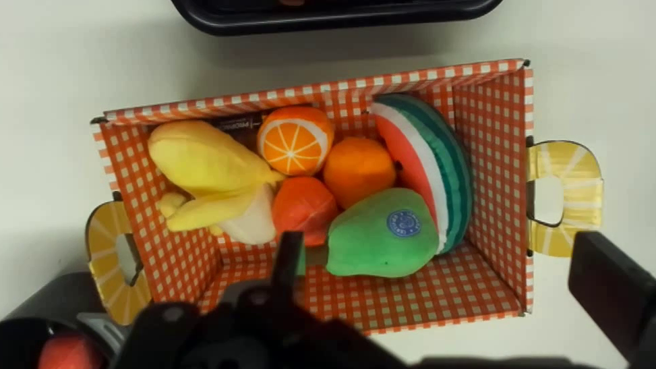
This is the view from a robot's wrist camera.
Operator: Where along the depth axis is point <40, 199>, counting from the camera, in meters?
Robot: Somewhere near 0.417 m.
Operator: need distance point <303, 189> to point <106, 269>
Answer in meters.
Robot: That's roughly 0.135 m.
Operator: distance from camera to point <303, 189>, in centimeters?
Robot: About 35.0 cm.
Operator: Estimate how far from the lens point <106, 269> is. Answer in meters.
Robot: It's 0.289 m away.
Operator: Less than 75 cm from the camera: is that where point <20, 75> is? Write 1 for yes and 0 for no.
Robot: 1
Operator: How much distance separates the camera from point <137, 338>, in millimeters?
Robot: 101 mm.
